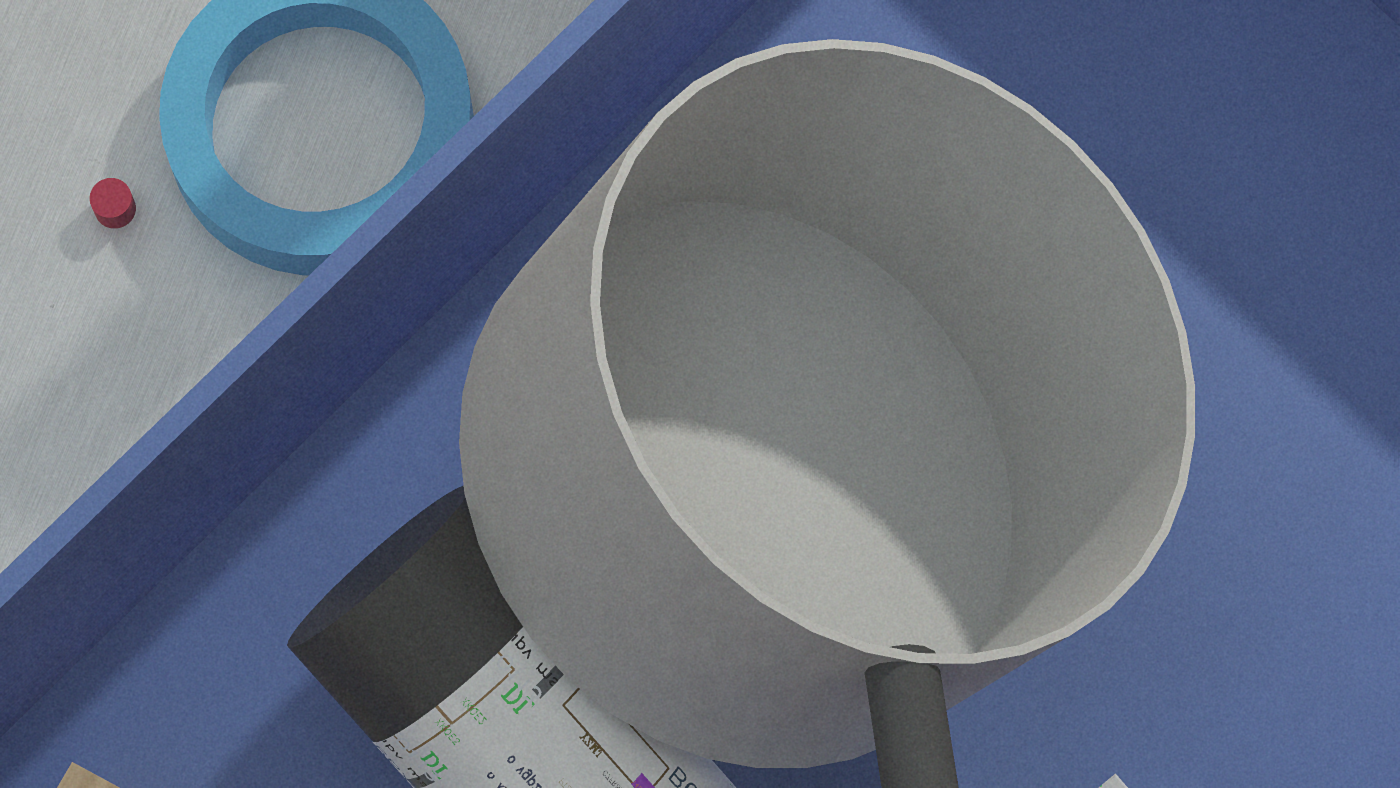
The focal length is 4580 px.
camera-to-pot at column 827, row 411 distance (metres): 1.48
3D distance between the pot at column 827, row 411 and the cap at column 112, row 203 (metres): 0.27
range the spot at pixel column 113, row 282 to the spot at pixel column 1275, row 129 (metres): 0.41
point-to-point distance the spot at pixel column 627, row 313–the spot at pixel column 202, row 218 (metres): 0.19
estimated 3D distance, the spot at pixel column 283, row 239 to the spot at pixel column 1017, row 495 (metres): 0.27
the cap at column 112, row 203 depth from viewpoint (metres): 1.58
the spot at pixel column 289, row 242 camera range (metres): 1.56
